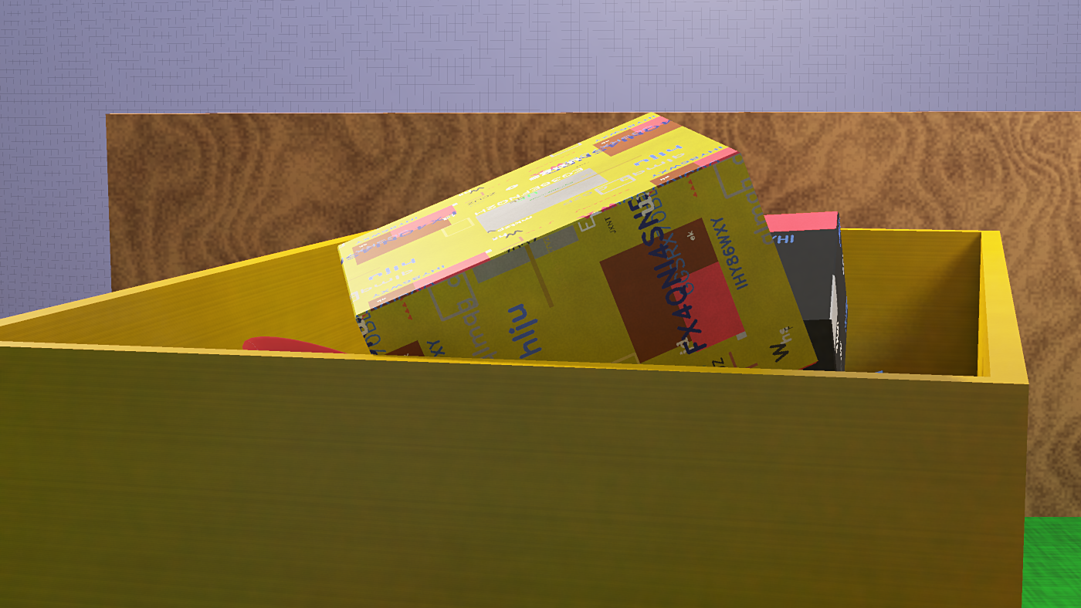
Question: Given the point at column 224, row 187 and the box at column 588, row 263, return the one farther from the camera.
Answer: the point at column 224, row 187

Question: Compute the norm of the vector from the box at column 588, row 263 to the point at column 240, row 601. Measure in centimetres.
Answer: about 17.4 cm

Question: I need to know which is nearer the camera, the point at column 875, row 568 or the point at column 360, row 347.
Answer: the point at column 875, row 568

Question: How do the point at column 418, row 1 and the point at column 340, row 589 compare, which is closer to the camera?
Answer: the point at column 340, row 589

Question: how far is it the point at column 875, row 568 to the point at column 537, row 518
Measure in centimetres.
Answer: about 11.4 cm

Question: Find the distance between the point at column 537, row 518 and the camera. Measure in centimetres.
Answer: about 58.8 cm

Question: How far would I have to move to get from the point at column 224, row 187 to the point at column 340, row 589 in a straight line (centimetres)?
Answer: about 68.8 cm

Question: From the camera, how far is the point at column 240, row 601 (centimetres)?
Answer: about 61.8 cm

